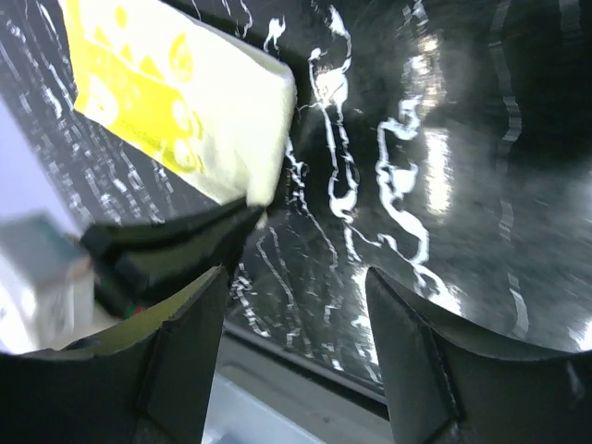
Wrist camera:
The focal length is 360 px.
From the viewpoint of this photo, the point at (290, 274) is 31.5 cm away.
With the point at (388, 387) set to zero depth, the point at (115, 136) sits at 28.5 cm.
Of the point at (384, 75) and the point at (50, 384), the one sitting further away is the point at (384, 75).
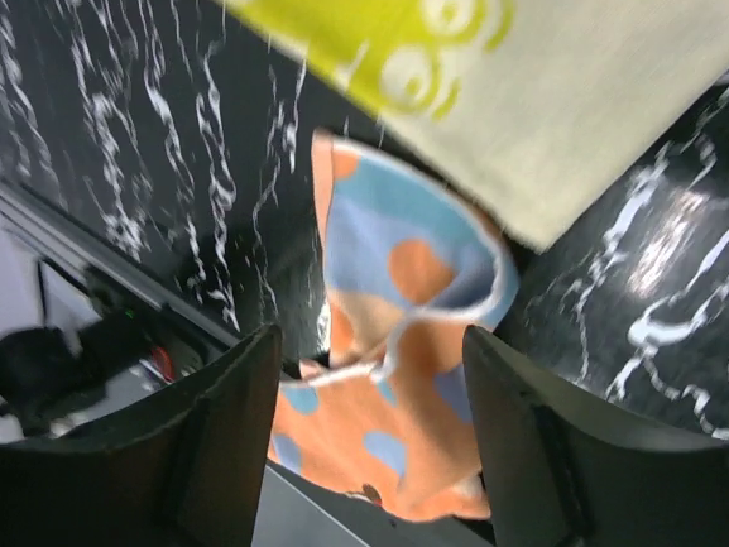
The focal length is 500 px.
From the viewpoint of this photo, the point at (545, 435) is 7.9 cm away.
With the point at (81, 437) set to zero depth, the point at (716, 144) sits at 10.5 cm.
Of the point at (431, 135) and the point at (687, 133), the one sitting further away is the point at (431, 135).
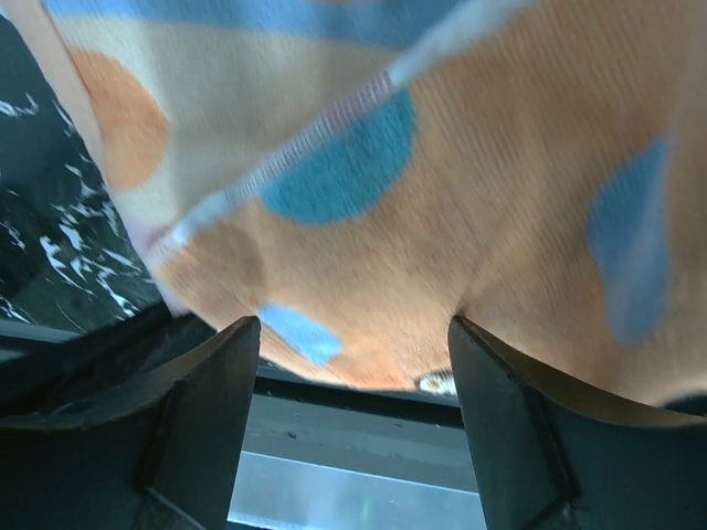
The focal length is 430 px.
From the viewpoint of this photo, the point at (212, 364) is 10.2 cm away.
Of the point at (642, 384) and the point at (537, 156), the one sitting further away is the point at (642, 384).
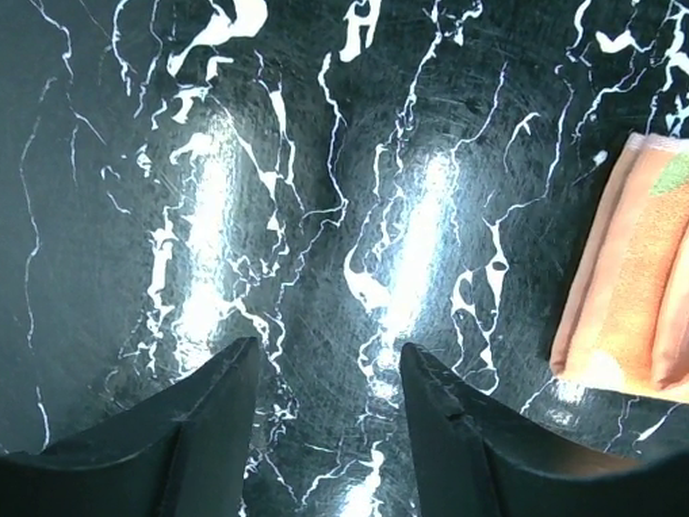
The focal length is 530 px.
From the viewpoint of this photo, the point at (295, 84) is 23.0 cm away.
Of the point at (118, 278) and the point at (475, 422), the one sitting further away is the point at (118, 278).
